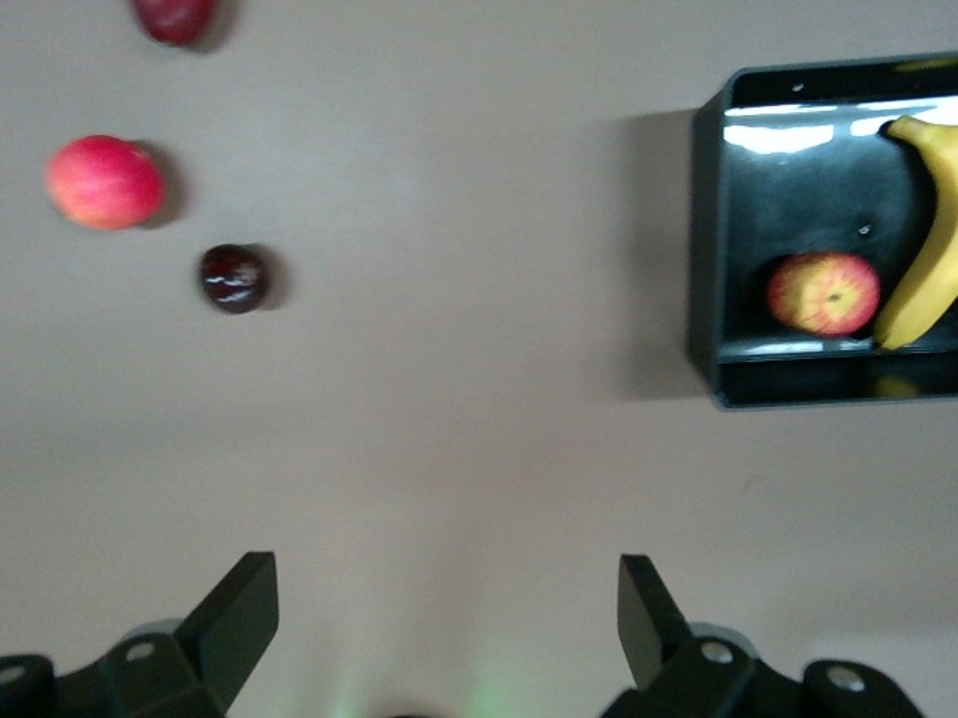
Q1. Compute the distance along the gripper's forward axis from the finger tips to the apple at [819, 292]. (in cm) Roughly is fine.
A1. 29cm.

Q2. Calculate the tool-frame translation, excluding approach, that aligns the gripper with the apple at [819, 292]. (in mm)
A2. 270mm to the right, then 94mm up.

